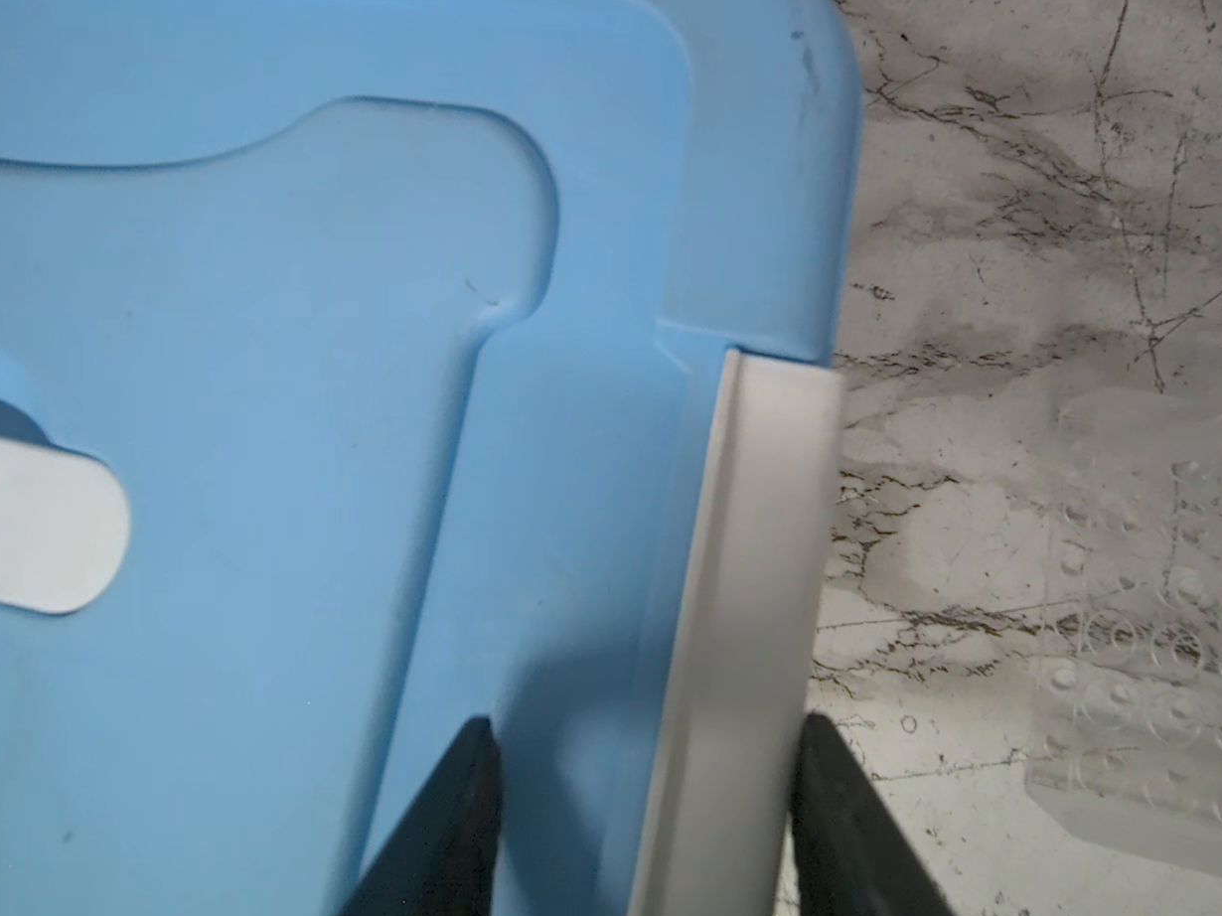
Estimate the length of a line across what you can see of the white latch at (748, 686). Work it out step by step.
Real size ≈ 1.8 cm
Edge pixels: (670, 674), (804, 696)
Size in pixels = sqrt((804 - 670)^2 + (696 - 674)^2) = 136 px
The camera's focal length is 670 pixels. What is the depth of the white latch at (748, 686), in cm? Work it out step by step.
Distance = focal length * real size / size in pixels = 670 * 1.8 / 136 = 8.9 cm
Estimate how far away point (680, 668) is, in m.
0.089
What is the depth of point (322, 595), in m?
0.105
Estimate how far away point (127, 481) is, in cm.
11.5
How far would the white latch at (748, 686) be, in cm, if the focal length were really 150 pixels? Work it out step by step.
Distance = focal length * real size / size in pixels = 150 * 1.8 / 136 = 2.0 cm
